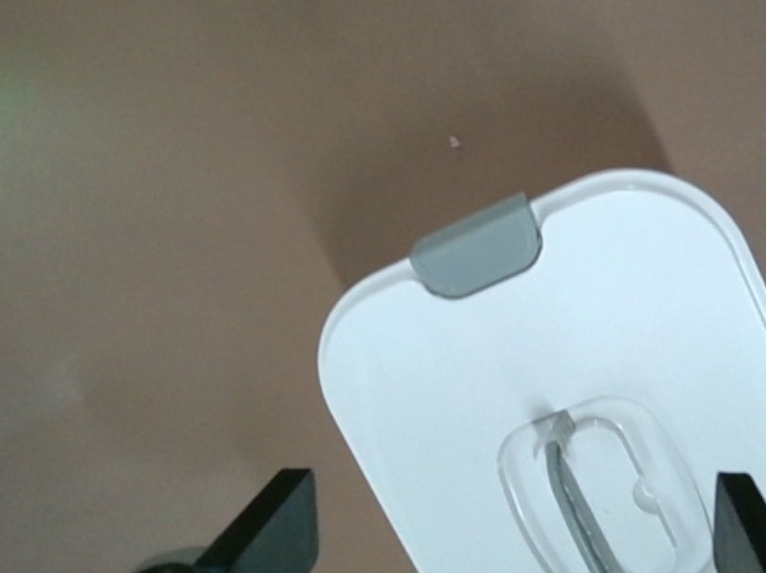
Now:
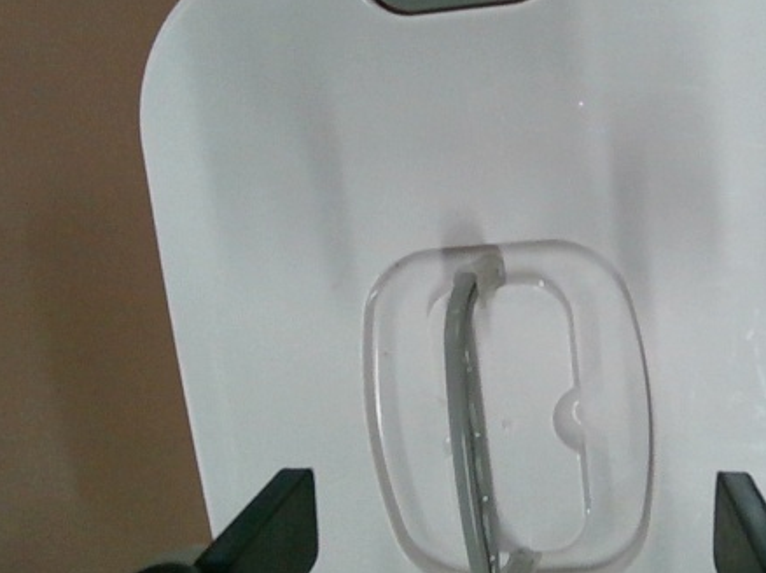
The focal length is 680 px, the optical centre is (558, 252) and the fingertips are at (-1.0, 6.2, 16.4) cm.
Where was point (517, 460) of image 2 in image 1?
[621, 531]
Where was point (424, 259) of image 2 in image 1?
[522, 430]
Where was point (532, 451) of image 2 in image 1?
[628, 523]
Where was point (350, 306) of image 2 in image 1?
[488, 471]
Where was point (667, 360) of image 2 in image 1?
[690, 446]
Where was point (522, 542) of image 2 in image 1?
out of view
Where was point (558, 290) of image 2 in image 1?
[610, 422]
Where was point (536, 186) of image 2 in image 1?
[573, 370]
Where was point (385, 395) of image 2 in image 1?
[527, 514]
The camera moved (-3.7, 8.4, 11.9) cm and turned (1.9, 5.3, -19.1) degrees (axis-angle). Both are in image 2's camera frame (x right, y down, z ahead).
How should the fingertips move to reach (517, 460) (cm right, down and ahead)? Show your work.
Same point in image 1: (621, 531)
Lens distortion: small
Without the rotation = (621, 531) rotated by (-1.9, -5.3, 19.1) degrees = (460, 553)
Disparity in y = 553 - 460 = 93 px
Pixels from centre = 553 - 252 = 301 px
Depth = (focal length * move down - pixels from centre * move ahead) / disparity = (680 * 8.4 - 301 * 11.9) / 93 = (5712 - 3581.9) / 93 = 2130.1 / 93 = 22.9 cm
Right of the camera = (x - centre x) * depth / focal length = (517 - 558) * 22.9 / 680 = -1.4 cm
Down from the camera = (y - centre y) * depth / focal length = (460 - 252) * 22.9 / 680 = 7.0 cm
From the fingertips = (right, down, depth) - fingertips = (-1.4, 7.0, 22.9) - (-1.0, 6.2, 16.4) = (-0.4, 0.8, 6.5) cm
Between the fingers? no
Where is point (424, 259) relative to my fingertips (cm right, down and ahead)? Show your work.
Same point in image 1: (522, 430)
Lens distortion: small
Without the rotation = (522, 430) rotated by (-1.9, -5.3, 19.1) degrees = (397, 424)
Disparity in y = 424 - 259 = 165 px
Pixels from centre = 424 - 252 = 172 px
Depth = (focal length * move down - pixels from centre * move ahead) / disparity = (680 * 8.4 - 172 * 11.9) / 165 = (5712 - 2046.8) / 165 = 3665.2 / 165 = 22.2 cm
Right of the camera = (x - centre x) * depth / focal length = (424 - 558) * 22.2 / 680 = -4.4 cm
Down from the camera = (y - centre y) * depth / focal length = (259 - 252) * 22.2 / 680 = 0.2 cm
From the fingertips = (right, down, depth) - fingertips = (-4.4, 0.2, 22.2) - (-1.0, 6.2, 16.4) = (-3.4, -6.0, 5.8) cm
Between the fingers? no
